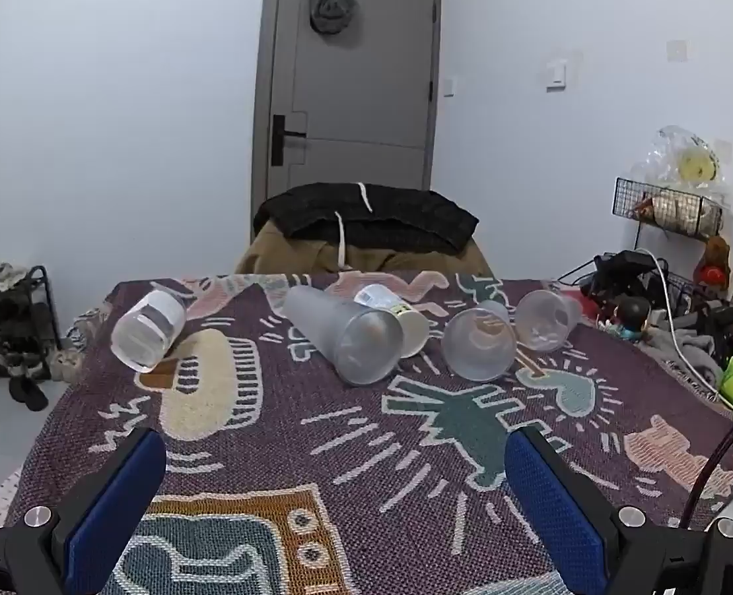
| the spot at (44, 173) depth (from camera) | 4 feet |
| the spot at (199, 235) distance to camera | 6 feet |
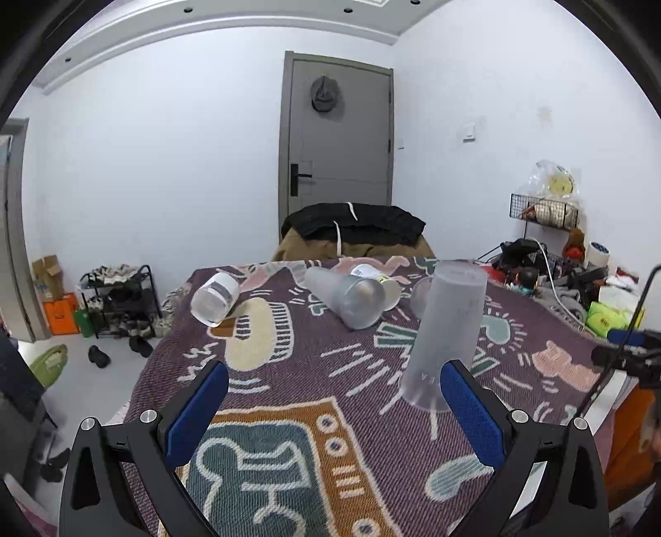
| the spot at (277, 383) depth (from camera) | 1 foot |
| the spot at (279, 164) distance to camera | 5 feet |
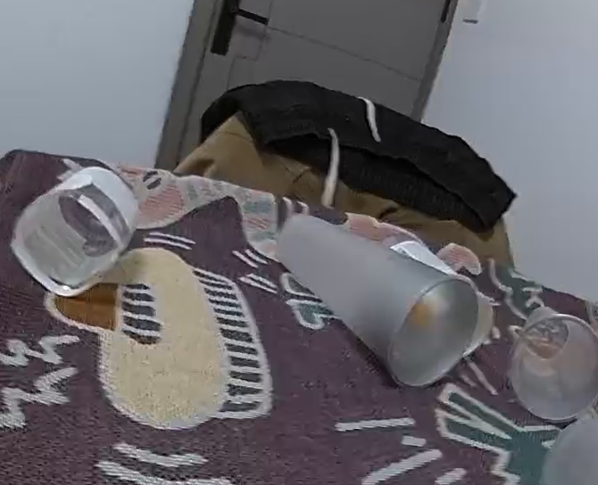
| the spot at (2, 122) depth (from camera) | 5 feet |
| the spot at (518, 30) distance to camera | 5 feet |
